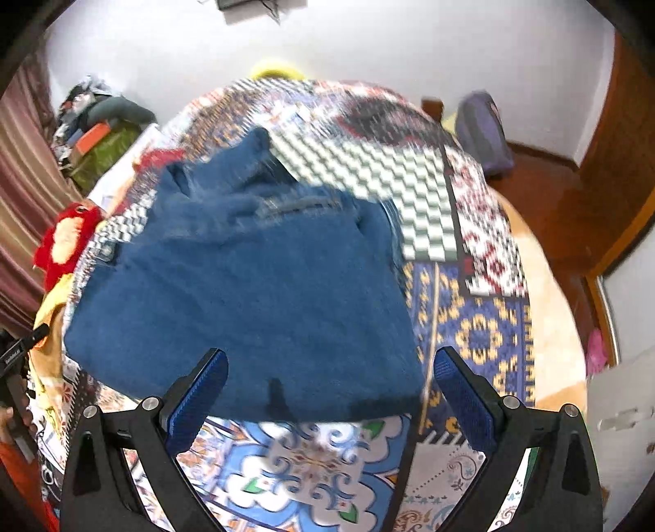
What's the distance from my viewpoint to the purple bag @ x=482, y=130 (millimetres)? It's 944 mm away.
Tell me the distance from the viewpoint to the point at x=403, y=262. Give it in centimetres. Estimated at 23.2 cm.
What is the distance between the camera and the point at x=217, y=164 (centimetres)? The point at x=217, y=164 sits about 26.9 cm away.
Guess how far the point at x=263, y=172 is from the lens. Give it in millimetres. About 254 mm.
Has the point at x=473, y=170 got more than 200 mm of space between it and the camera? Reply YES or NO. YES
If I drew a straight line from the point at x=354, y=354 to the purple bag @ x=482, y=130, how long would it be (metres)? About 1.334 m.
